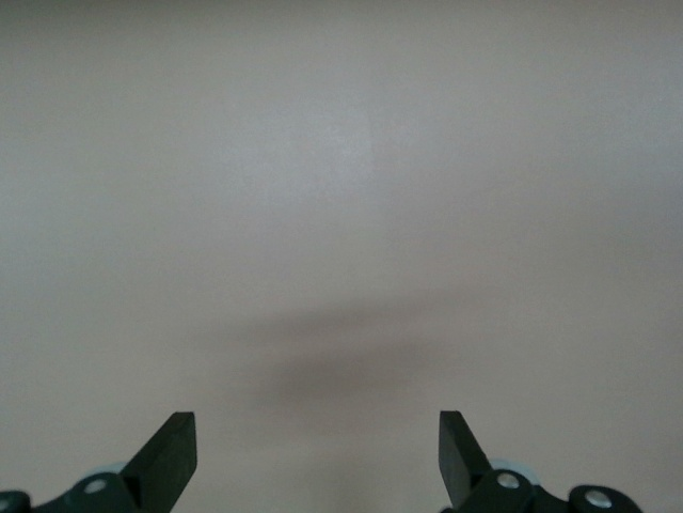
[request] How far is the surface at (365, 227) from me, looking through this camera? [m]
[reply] Roughly 0.582 m
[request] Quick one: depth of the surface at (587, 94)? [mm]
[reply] Roughly 566 mm
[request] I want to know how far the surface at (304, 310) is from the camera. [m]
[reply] Roughly 0.594 m
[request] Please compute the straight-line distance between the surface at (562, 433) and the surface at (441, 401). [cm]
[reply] Roughly 19.6 cm
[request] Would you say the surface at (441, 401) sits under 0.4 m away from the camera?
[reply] No
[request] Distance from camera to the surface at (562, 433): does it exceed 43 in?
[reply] No
